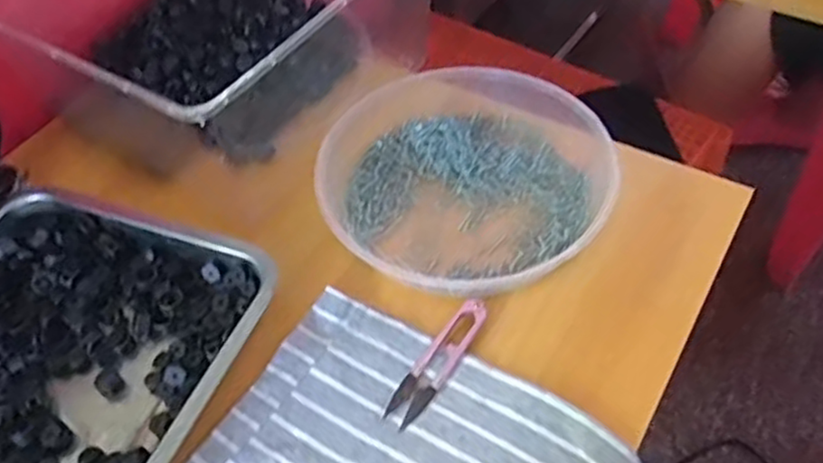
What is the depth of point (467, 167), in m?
0.55
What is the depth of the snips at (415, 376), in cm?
47.7
